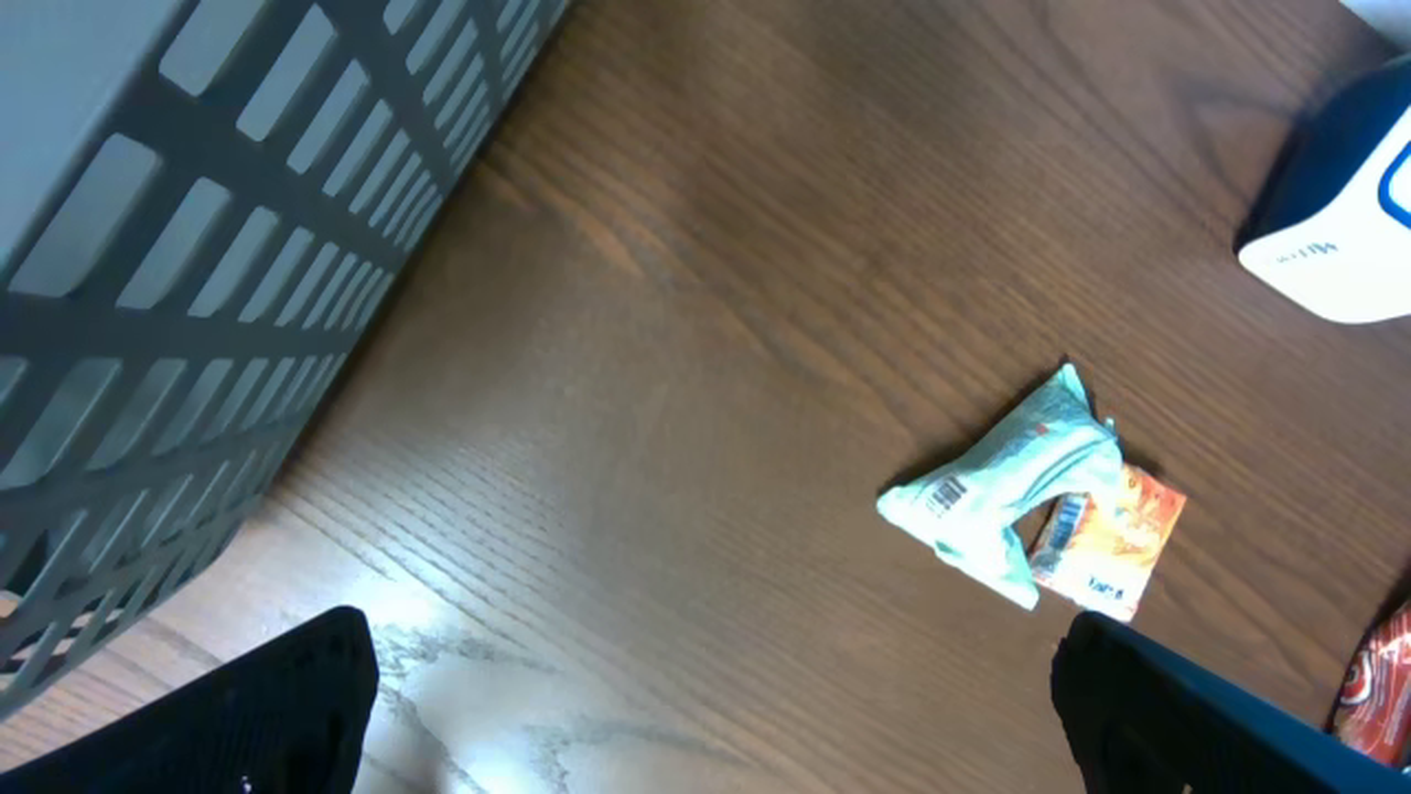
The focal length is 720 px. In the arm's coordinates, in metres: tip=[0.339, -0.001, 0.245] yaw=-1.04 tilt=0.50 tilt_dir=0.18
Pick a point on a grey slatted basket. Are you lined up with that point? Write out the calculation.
Grey slatted basket: at (217, 234)
Going straight down, the gripper lands at: (608, 471)
Error right in the image ≈ -0.087 m
Error up in the image ≈ 0.065 m
Image right, in the arm's axes = (cos(yaw), sin(yaw)) = (cos(-1.04), sin(-1.04)) = (0.506, -0.862)
Image up, in the arm's axes = (-sin(yaw), cos(yaw)) = (0.862, 0.506)
Move = error right × image right + error up × image up = -0.087 × (0.506, -0.862) + 0.065 × (0.862, 0.506) = (0.012, 0.108) m
New position = tip + move = (0.339, -0.001) + (0.012, 0.108) = (0.351, 0.107) m
Distance to move = √(0.012² + 0.108²) = 0.109 m
Lined up (within 0.02 m)? 0.109 ≥ 0.02, so no
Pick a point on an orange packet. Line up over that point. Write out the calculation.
Orange packet: at (1099, 543)
Going straight down, the gripper lands at: (608, 471)
Error right in the image ≈ 0.242 m
Error up in the image ≈ -0.033 m
Image right, in the arm's axes = (cos(yaw), sin(yaw)) = (cos(-1.04), sin(-1.04)) = (0.506, -0.862)
Image up, in the arm's axes = (-sin(yaw), cos(yaw)) = (0.862, 0.506)
Move = error right × image right + error up × image up = 0.242 × (0.506, -0.862) + (-0.033) × (0.862, 0.506) = (0.094, -0.225) m
New position = tip + move = (0.339, -0.001) + (0.094, -0.225) = (0.433, -0.226) m
Distance to move = √(0.094² + (-0.225)²) = 0.244 m
Lined up already (within 0.02 m)? 0.244 ≥ 0.02, so no
